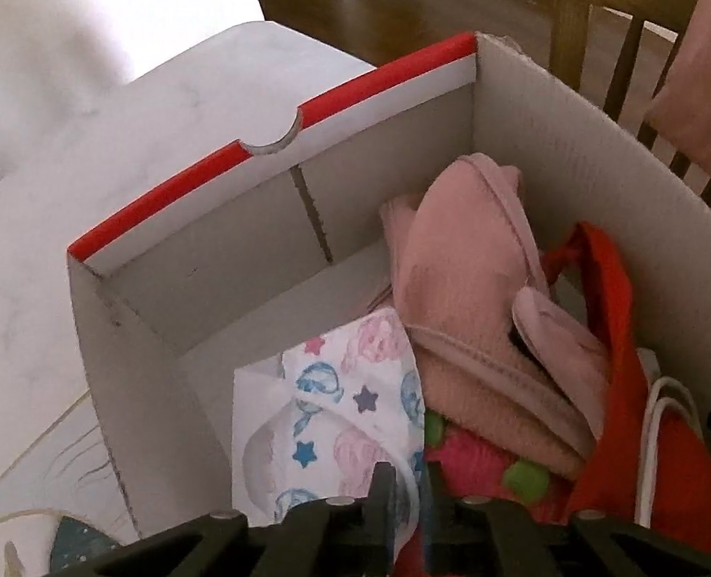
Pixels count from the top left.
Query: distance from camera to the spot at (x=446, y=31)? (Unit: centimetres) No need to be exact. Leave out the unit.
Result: 169
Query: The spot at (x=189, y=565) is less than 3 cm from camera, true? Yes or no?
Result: no
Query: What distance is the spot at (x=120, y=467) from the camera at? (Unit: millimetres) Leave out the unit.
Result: 146
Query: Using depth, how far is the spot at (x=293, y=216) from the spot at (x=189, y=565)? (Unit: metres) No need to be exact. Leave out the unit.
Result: 0.20
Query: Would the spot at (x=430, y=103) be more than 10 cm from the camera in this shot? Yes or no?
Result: yes
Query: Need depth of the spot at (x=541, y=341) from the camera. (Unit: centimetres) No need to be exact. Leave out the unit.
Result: 15
